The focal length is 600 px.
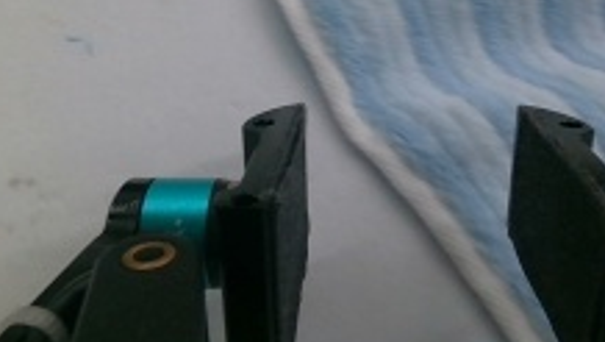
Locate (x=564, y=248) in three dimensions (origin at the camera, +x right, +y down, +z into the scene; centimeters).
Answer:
(3.6, 1.1, 8.0)

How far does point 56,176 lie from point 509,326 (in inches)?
3.55

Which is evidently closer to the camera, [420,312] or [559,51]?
[420,312]

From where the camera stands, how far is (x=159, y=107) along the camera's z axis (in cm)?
12.9

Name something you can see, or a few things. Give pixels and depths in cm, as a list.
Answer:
- white hem (417, 198): 12.5 cm

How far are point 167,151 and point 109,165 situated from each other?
1.1 cm

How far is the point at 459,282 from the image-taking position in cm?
11.7

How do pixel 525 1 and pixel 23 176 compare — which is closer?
pixel 23 176

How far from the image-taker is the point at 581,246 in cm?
7.6

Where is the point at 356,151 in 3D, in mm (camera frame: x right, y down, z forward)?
(12, -4, 130)

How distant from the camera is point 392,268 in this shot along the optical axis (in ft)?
0.38

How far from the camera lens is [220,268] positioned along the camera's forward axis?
0.08 meters

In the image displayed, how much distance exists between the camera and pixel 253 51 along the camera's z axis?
140 mm

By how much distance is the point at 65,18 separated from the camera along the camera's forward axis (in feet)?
0.45

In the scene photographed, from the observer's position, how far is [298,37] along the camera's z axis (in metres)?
0.14

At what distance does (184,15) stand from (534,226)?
0.308 feet

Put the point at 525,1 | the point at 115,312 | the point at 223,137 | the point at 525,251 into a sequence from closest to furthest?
the point at 115,312
the point at 525,251
the point at 223,137
the point at 525,1
